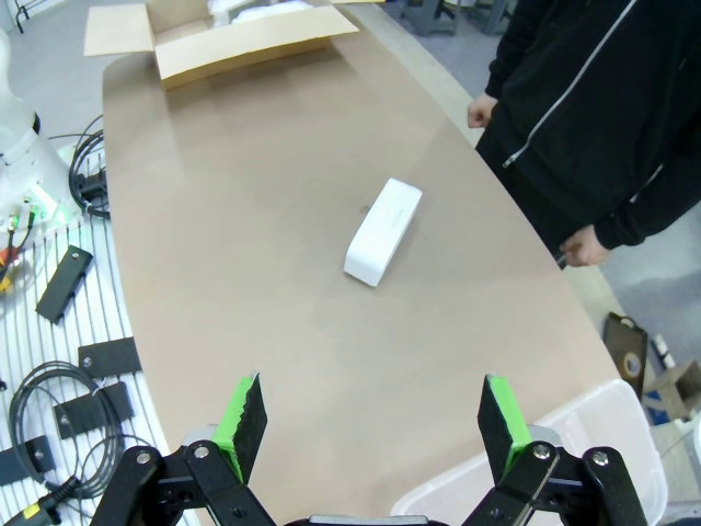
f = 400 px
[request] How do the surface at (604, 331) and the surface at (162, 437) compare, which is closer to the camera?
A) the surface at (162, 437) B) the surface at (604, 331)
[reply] A)
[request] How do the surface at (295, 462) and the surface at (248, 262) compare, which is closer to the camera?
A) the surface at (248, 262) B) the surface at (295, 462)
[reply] B)
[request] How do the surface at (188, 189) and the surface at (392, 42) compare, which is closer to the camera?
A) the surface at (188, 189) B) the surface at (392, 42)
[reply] A)
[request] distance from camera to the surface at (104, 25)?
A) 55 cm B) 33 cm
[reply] A)
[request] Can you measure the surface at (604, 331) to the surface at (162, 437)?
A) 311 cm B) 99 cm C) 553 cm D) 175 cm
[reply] D)
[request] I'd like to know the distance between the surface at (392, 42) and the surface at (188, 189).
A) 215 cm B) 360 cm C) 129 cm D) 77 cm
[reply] A)
